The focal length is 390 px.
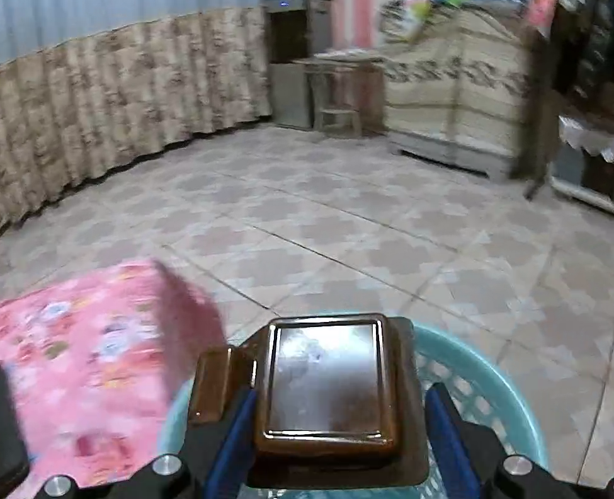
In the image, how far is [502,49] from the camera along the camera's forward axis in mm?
1460

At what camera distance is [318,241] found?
139.8cm

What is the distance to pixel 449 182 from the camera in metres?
1.804

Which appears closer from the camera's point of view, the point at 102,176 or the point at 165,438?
the point at 165,438

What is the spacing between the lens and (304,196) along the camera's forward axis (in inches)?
68.36

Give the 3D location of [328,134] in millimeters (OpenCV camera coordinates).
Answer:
(138, -797, 2610)

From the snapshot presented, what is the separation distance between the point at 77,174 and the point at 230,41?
1.400 m

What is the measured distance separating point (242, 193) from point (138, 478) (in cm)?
180.5

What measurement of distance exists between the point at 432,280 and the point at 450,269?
9.2cm

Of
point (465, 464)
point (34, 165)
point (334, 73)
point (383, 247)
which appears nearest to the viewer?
point (465, 464)

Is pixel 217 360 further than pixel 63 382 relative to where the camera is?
No

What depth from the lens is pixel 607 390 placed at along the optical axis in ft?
2.339

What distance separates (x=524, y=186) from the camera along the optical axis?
175.7cm

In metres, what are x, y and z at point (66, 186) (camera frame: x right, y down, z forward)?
(-1.617, -0.460, 2.227)

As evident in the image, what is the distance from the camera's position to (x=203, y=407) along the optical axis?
0.115m

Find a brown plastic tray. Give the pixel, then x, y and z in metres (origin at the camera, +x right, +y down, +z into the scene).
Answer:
(330, 380), at (0.007, 0.040, 0.116)

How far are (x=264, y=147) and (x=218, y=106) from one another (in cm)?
60.9

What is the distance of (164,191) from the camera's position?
77.43 inches
